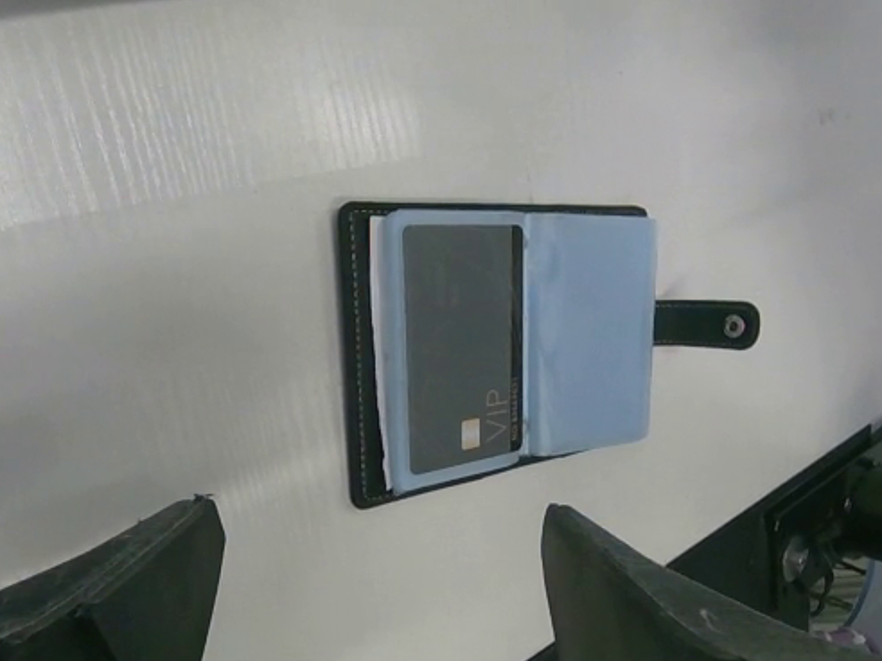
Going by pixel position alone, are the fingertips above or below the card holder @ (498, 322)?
below

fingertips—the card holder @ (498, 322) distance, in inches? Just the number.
5.2

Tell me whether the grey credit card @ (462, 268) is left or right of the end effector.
right

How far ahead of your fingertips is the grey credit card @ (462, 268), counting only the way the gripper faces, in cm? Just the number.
12.1

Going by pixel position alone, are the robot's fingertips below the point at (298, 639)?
no

